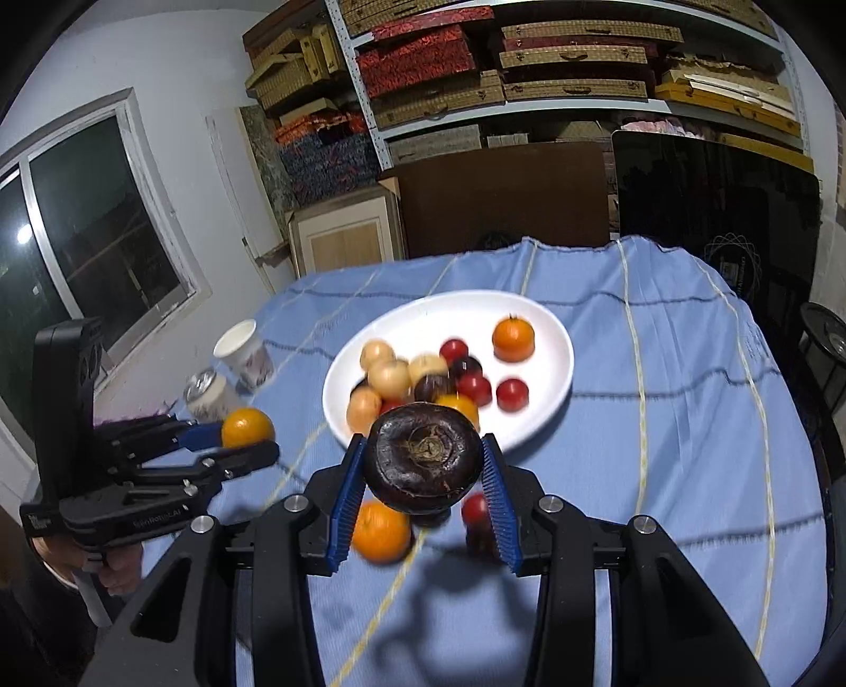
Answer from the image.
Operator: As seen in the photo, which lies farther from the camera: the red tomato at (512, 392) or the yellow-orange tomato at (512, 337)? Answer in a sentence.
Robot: In terms of distance to the camera, between the red tomato at (512, 392) and the yellow-orange tomato at (512, 337) the larger belongs to the yellow-orange tomato.
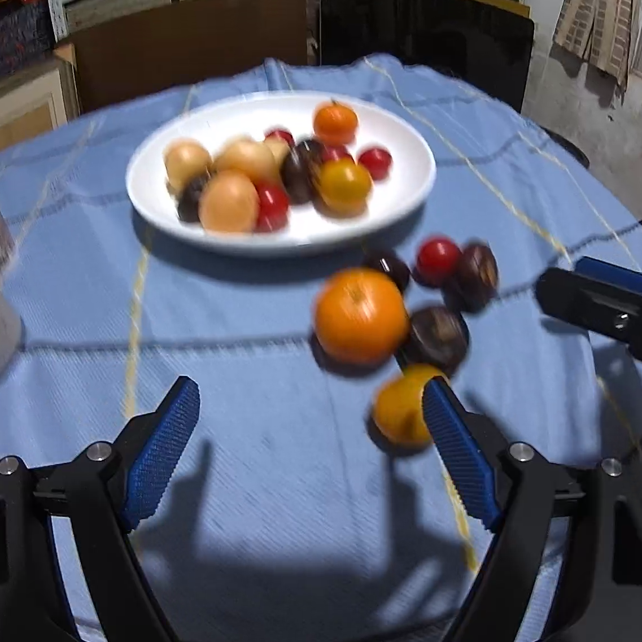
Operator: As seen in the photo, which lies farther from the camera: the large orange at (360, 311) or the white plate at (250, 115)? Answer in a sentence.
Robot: In terms of distance to the camera, between the large orange at (360, 311) and the white plate at (250, 115) the larger belongs to the white plate.
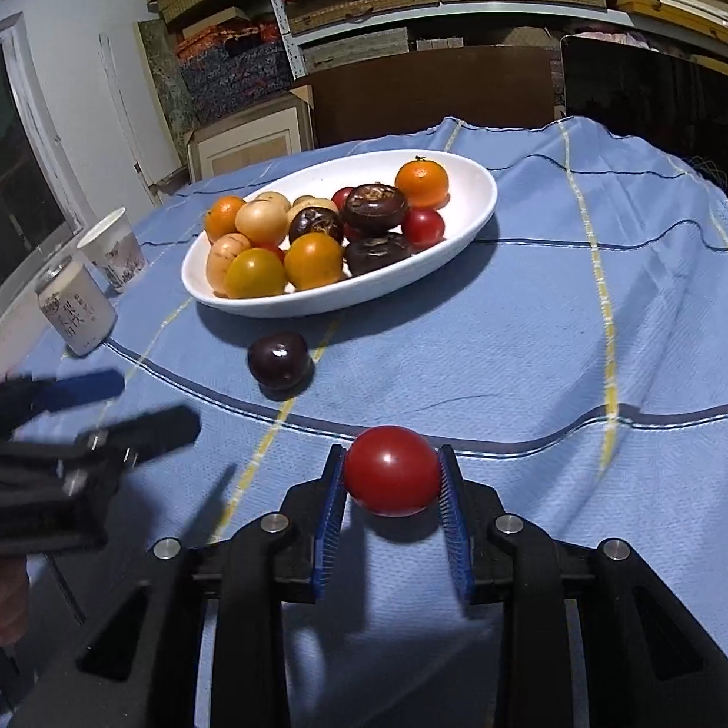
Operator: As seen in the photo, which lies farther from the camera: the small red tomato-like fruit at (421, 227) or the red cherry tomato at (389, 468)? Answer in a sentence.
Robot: In terms of distance to the camera, between the small red tomato-like fruit at (421, 227) and the red cherry tomato at (389, 468) the larger belongs to the small red tomato-like fruit.
